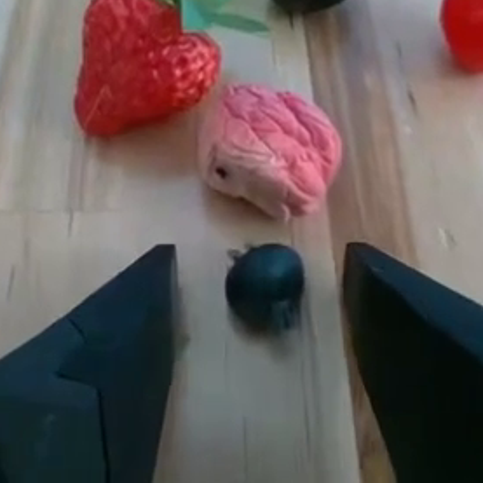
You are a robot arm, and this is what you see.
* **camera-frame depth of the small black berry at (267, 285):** 10 cm.
